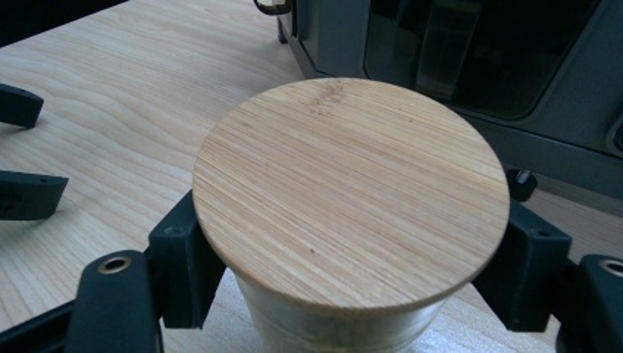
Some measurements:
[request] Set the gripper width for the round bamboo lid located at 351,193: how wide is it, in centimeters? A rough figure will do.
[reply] 6 centimeters.
